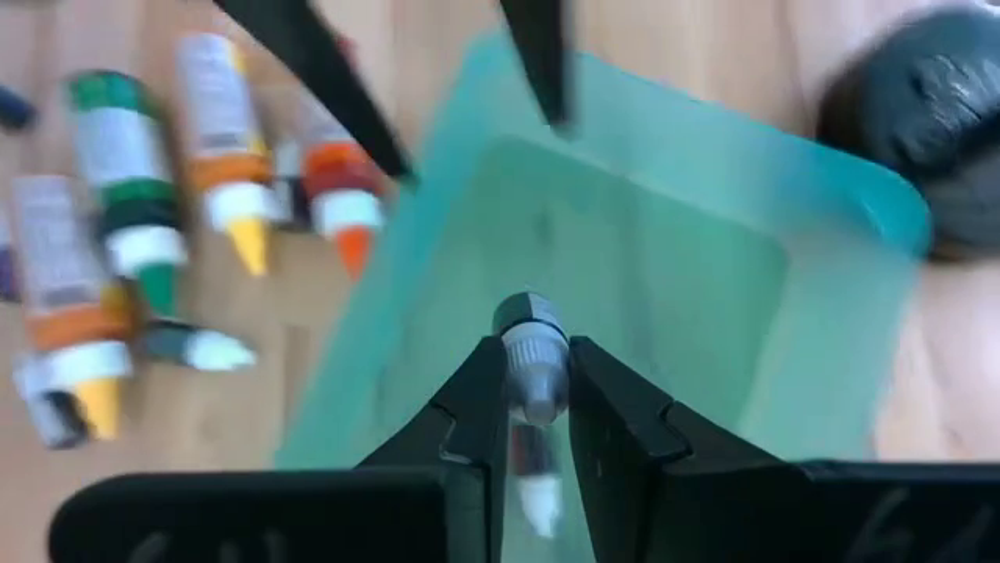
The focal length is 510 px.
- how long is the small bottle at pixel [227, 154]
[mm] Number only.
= 121
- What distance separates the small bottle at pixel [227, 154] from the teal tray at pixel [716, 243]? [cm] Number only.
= 23.9
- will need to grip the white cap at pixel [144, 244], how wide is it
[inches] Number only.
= 0.7
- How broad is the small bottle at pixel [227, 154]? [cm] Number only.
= 3.2
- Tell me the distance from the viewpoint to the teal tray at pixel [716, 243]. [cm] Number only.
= 25.8
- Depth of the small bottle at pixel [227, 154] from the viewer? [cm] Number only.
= 23.1
